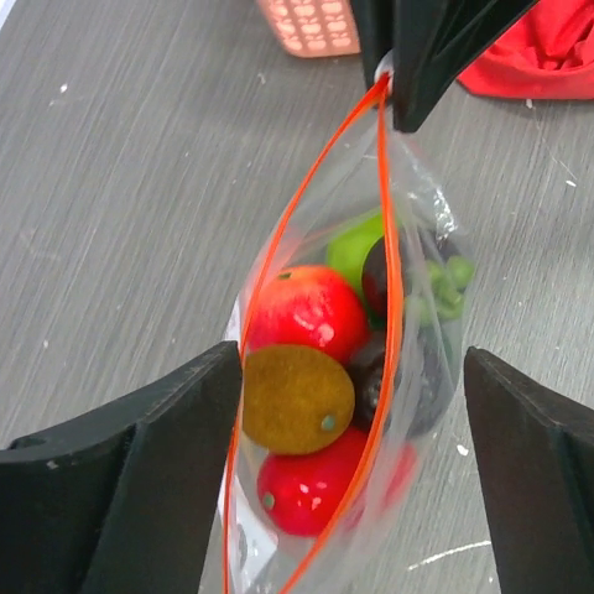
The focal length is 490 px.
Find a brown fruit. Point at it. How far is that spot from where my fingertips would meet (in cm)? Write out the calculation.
Where the fingertips would meet: pixel (350, 354), depth ≈ 14.9 cm
Brown fruit: pixel (296, 399), depth ≈ 22.6 cm
Forward = object depth - fingertip depth = 22.6 - 14.9 = 7.7 cm
Right of the fingertips ≈ -2.6 cm
Down from the fingertips ≈ 2.9 cm
Straight-line distance = √(forward² + right² + down²) = √(7.7² + (-2.6)² + 2.9²) = 8.6 cm
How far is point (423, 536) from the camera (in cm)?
36.3
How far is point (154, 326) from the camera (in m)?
0.424
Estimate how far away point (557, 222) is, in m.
0.397
